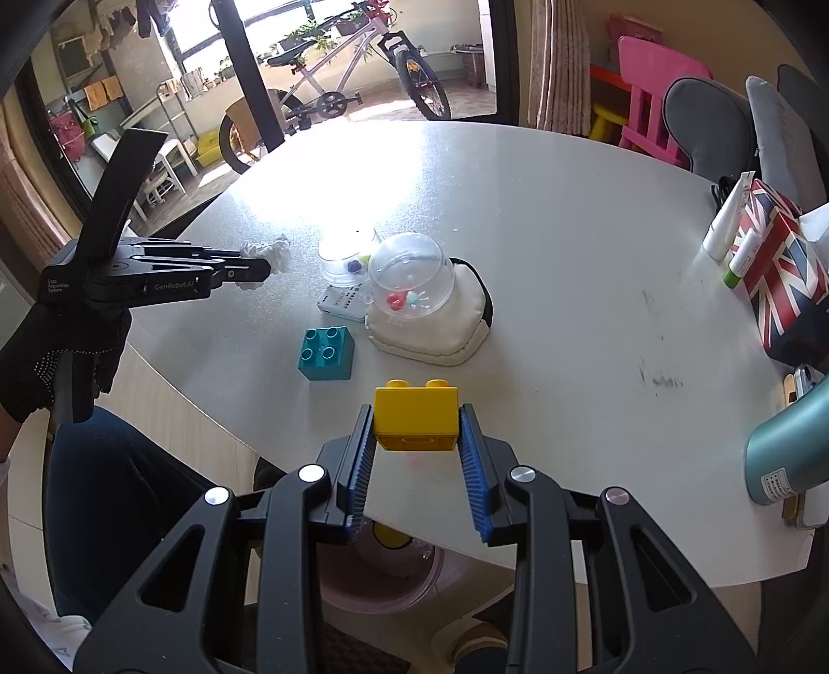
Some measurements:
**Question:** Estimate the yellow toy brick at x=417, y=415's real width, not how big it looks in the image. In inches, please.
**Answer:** 1.2 inches

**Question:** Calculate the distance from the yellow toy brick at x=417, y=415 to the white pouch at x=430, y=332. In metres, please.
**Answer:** 0.092 metres

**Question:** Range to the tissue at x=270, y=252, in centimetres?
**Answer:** 22.8 centimetres

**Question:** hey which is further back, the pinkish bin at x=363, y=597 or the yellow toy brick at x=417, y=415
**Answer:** the pinkish bin

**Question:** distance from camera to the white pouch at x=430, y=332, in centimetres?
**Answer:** 20.1 centimetres

